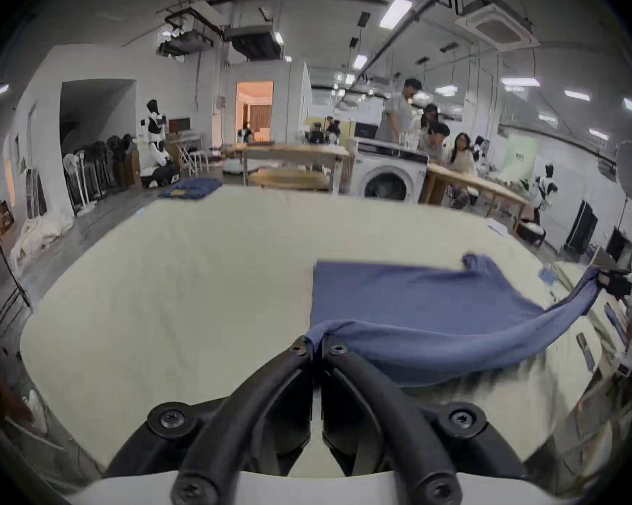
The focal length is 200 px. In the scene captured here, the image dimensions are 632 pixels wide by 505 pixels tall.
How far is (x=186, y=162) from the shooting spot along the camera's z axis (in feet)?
11.355

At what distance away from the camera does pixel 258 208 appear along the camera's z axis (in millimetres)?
742

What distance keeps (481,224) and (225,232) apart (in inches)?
50.50

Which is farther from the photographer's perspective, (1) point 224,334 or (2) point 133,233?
(2) point 133,233

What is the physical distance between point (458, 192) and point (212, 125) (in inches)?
233.11

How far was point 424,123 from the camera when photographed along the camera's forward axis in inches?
82.24

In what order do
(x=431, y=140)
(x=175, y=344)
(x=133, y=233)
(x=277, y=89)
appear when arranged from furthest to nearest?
(x=277, y=89) → (x=431, y=140) → (x=133, y=233) → (x=175, y=344)

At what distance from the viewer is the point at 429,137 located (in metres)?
1.869

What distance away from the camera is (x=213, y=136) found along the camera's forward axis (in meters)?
4.653

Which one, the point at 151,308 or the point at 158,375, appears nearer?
the point at 158,375

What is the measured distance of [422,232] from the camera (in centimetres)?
71.1

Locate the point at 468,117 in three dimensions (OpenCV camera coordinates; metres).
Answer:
(4.838, -4.200, 4.258)

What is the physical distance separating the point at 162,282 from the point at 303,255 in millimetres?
344

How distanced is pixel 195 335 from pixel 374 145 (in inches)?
57.43

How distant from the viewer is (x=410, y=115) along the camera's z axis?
1566 mm

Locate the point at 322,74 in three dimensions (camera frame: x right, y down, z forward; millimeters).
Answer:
(263, -6917, 5886)

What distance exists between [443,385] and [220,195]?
100.3cm

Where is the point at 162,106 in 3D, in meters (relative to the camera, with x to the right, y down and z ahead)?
(-3.643, -3.456, 3.038)

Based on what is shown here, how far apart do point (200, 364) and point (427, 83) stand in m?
9.673

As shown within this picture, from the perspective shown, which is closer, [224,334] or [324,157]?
[224,334]

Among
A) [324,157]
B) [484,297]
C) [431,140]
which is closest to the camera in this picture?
[484,297]

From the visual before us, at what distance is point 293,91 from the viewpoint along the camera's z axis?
4.612m

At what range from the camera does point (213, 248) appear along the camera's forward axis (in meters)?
0.490
